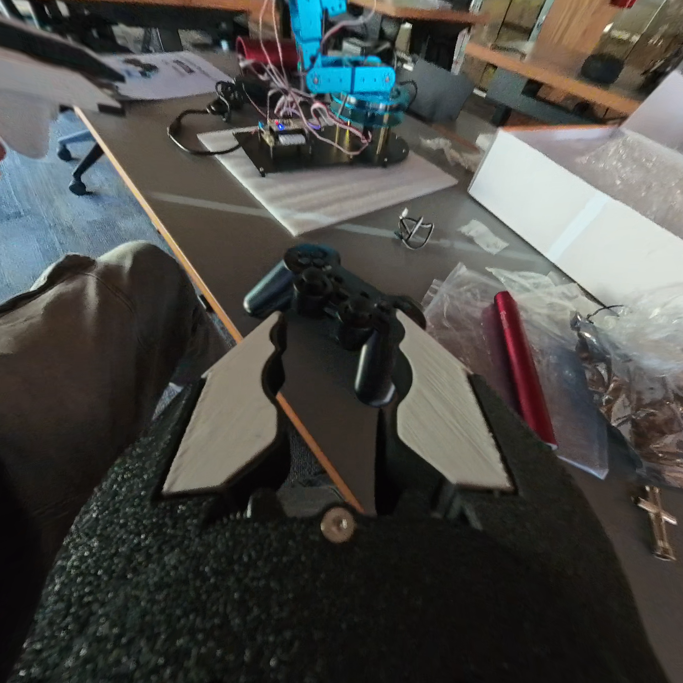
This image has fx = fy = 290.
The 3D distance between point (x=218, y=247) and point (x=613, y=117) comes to 1472 millimeters.
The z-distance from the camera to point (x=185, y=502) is 59 millimeters.
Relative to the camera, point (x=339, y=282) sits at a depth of 240 millimeters.
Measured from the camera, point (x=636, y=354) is 246 millimeters away.
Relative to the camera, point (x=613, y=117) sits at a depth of 1013 millimeters.
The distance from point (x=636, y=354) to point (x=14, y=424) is 579 millimeters.
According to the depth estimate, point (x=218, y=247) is 311 millimeters from the camera.
